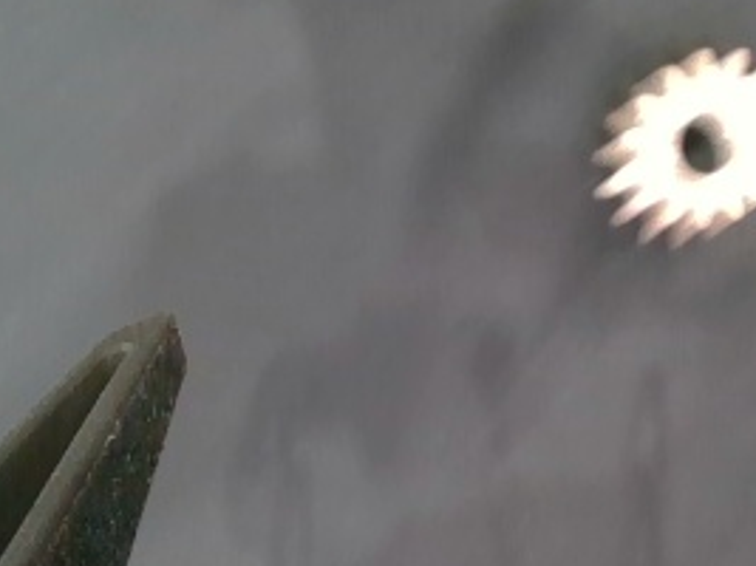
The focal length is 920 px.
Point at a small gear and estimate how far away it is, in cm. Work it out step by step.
Location: (700, 128)
Edge pixels: (652, 74), (740, 215)
Span in pixels = sqrt((740 - 652)**2 + (215 - 74)**2) = 166 px
Real span ~ 4.0 cm
Distance = focal length * real span / span in pixels = 920 * 4.0 / 166 = 22.2 cm
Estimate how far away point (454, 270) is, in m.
0.242
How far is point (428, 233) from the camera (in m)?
0.236
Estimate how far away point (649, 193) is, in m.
0.214
